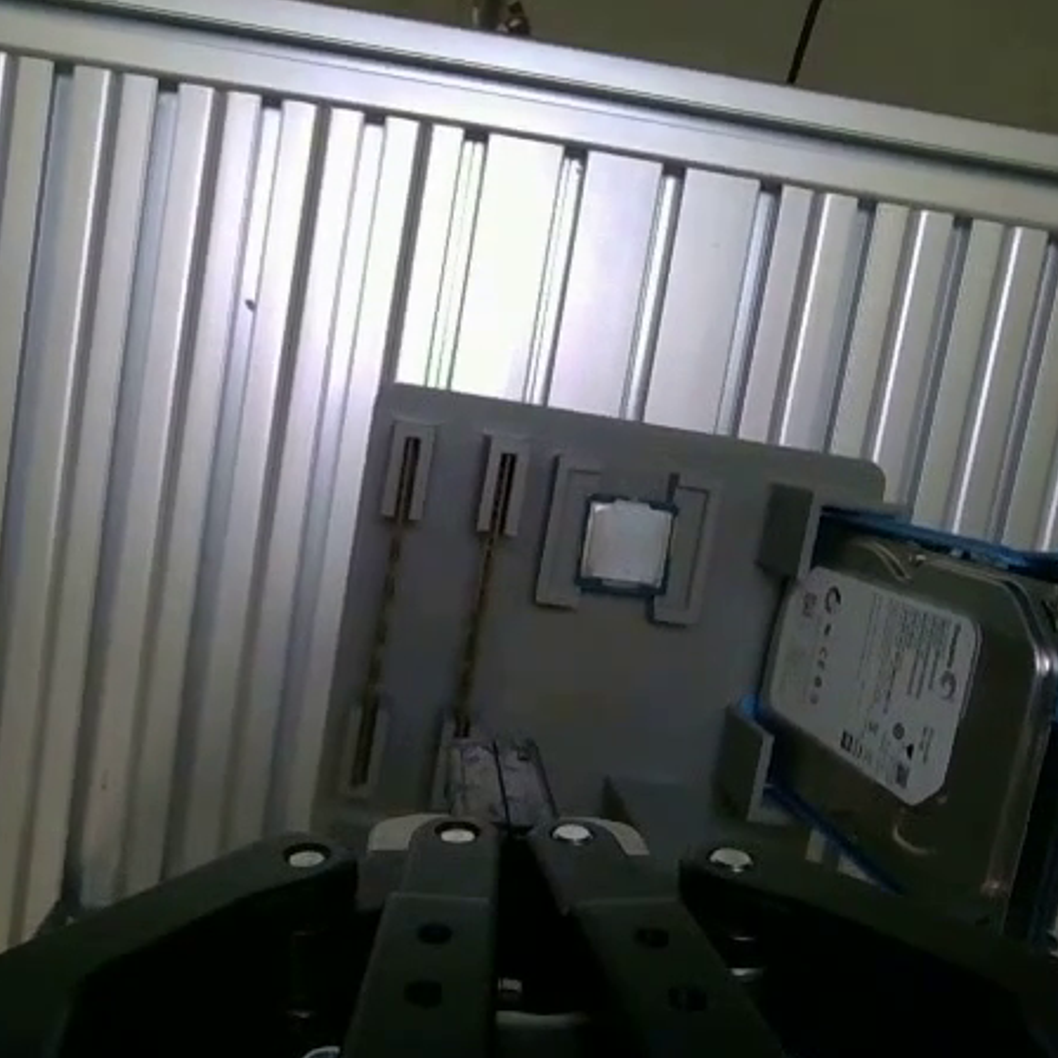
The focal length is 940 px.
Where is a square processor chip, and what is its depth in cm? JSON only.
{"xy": [624, 544], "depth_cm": 35.8}
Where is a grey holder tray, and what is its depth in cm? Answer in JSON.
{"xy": [660, 466], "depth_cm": 36.4}
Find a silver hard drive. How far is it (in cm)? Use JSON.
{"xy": [896, 700], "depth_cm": 28.6}
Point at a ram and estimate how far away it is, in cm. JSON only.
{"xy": [475, 619], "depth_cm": 36.6}
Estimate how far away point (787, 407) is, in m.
0.373
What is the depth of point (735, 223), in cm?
36.4
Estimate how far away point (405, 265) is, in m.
0.364
